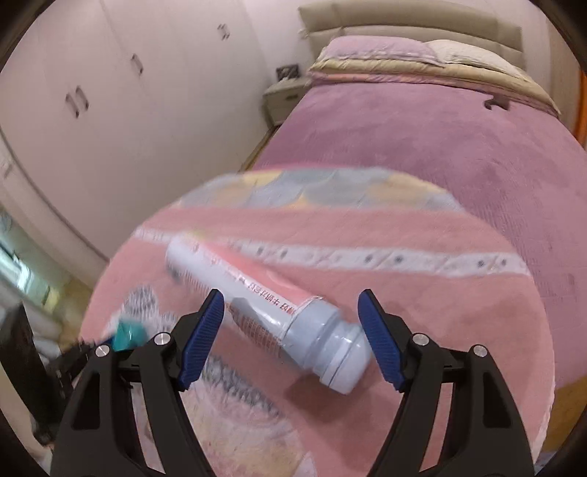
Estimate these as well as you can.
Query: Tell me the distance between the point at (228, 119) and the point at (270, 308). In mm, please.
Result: 1599
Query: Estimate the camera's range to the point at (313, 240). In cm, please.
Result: 18
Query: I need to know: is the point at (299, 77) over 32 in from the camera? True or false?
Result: true
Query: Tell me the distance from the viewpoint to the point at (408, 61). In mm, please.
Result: 797
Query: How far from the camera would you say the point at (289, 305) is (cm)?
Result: 11
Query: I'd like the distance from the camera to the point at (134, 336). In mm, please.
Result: 161
